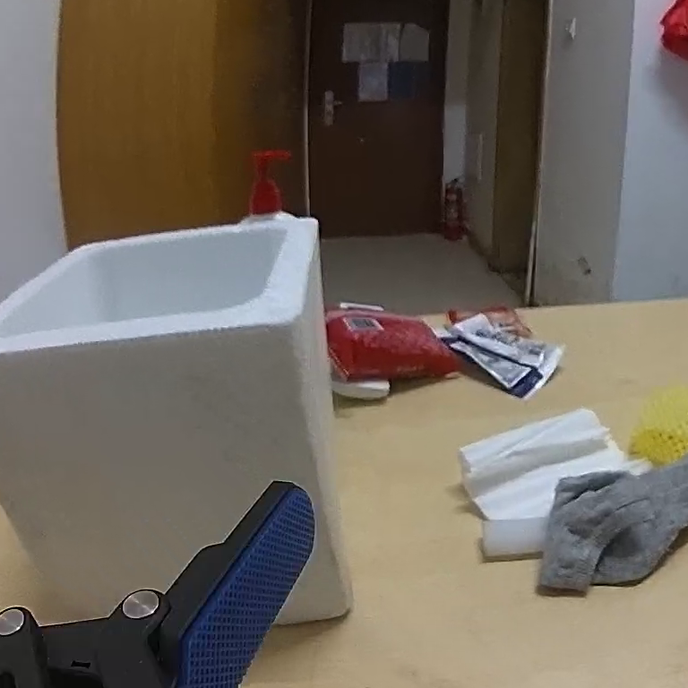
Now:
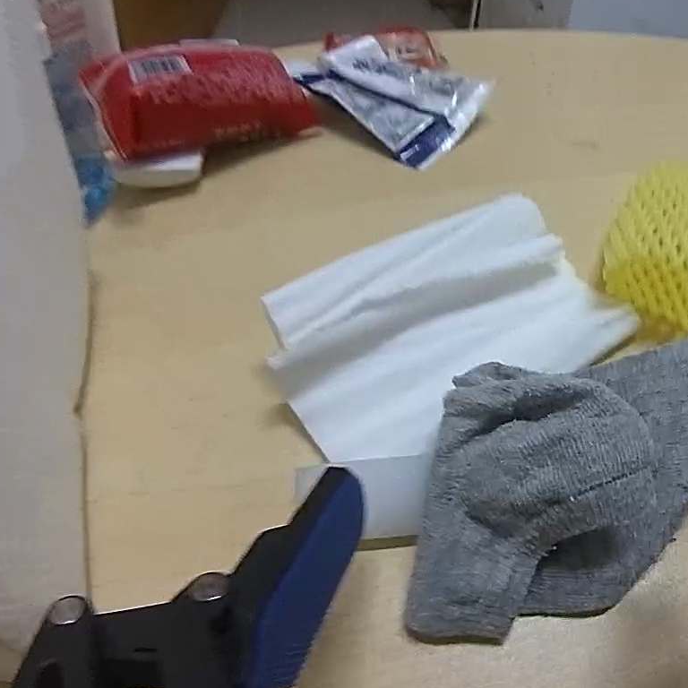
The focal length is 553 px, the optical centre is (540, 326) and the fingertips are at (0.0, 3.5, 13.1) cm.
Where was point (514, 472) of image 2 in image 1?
[589, 506]
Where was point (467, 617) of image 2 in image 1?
[568, 574]
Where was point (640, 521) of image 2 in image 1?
[649, 529]
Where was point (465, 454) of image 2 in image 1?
[566, 506]
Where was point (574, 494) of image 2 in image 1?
[616, 509]
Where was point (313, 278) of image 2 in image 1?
[483, 442]
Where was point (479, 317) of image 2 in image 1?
[568, 465]
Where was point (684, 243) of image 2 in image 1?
[674, 423]
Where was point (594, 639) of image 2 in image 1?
[631, 594]
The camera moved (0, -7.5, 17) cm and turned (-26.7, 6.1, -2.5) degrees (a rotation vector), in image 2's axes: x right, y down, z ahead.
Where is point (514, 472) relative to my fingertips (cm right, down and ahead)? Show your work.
Match in image 1: (589, 506)
Lens distortion: small
With the camera's turn undone = (589, 506) rotated by (26.7, -6.1, 2.5) degrees = (526, 242)
Shift in y = 242 - 472 = -230 px
Pixels from centre = 242 - 326 = -84 px
Depth = (focal length * move down - pixels from centre * move ahead) / shift = (553 * (-7.5) - (-84) * 17) / (-230) = (-4147.5 - (-1428)) / (-230) = -2719.5 / (-230) = 11.8 cm
Right of the camera = (x - centre x) * depth / focal length = (514 - 540) * 11.8 / 553 = -0.6 cm
Down from the camera = (y - centre y) * depth / focal length = (472 - 326) * 11.8 / 553 = 3.1 cm
Offset = (right, down, depth) - fingertips = (-0.6, 3.1, 11.8) - (0.0, 3.5, 13.1) = (-0.6, -0.4, -1.3) cm
Between the fingers? yes
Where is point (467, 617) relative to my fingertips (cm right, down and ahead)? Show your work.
Match in image 1: (568, 574)
Lens distortion: significant, but it mostly cancels in the depth
With the camera's turn undone = (568, 574) rotated by (26.7, -6.1, 2.5) degrees = (504, 301)
Shift in y = 301 - 617 = -316 px
Pixels from centre = 301 - 326 = -25 px
Depth = (focal length * move down - pixels from centre * move ahead) / shift = (553 * (-7.5) - (-25) * 17) / (-316) = (-4147.5 - (-425)) / (-316) = -3722.5 / (-316) = 11.8 cm
Right of the camera ~ -1.7 cm
Down from the camera ~ 6.9 cm
Offset = (right, down, depth) - fingertips = (-1.7, 6.9, 11.8) - (0.0, 3.5, 13.1) = (-1.7, 3.4, -1.3) cm
Between the fingers? no
